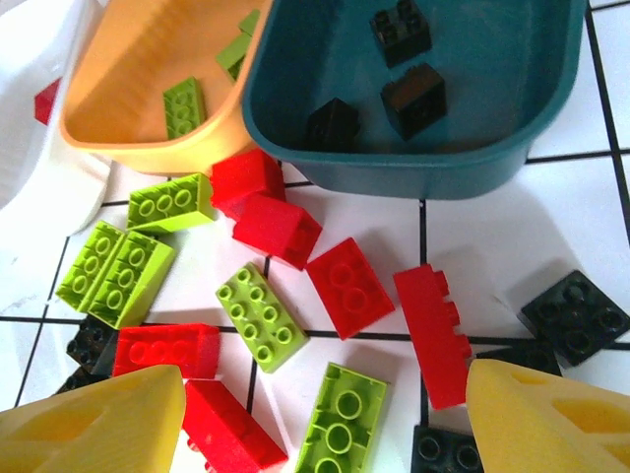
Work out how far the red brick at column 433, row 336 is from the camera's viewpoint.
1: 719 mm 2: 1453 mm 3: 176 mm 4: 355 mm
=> 3
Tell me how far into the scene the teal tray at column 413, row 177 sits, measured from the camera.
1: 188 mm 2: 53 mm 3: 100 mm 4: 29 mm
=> 1
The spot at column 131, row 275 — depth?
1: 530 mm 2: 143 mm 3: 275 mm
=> 3
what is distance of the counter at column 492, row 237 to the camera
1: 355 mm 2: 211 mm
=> 2
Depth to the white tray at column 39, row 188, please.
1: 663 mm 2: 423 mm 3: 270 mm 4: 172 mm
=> 3
